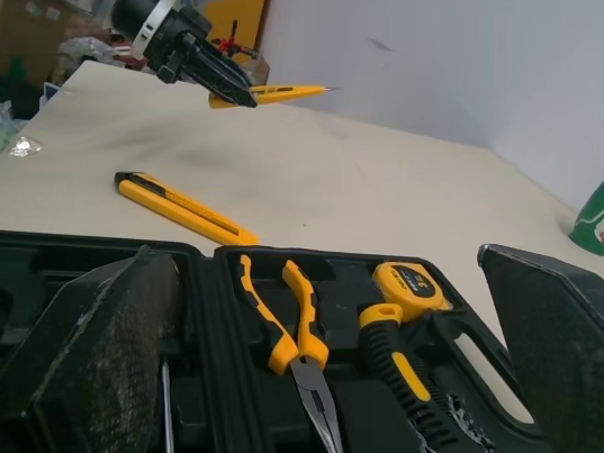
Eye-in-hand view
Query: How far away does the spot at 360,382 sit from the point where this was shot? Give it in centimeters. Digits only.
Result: 23.6
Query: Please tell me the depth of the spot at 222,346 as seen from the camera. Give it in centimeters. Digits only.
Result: 23.2
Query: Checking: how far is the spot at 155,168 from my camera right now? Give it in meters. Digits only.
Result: 0.436
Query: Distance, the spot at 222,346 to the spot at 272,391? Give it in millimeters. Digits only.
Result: 35
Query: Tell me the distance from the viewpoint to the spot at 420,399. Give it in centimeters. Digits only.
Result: 23.6
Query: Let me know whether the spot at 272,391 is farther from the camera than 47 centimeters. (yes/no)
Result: No.
